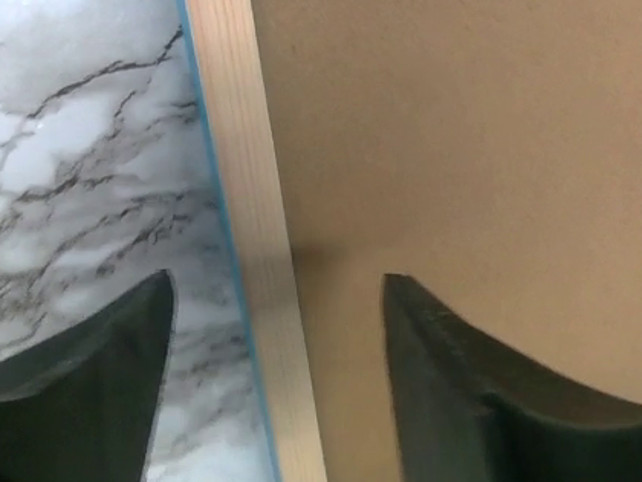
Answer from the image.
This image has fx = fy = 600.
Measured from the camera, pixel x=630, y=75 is 0.183 m away.
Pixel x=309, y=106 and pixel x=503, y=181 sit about 0.067 m from each other.
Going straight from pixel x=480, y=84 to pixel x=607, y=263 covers 0.085 m.
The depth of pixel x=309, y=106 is 0.159 m.
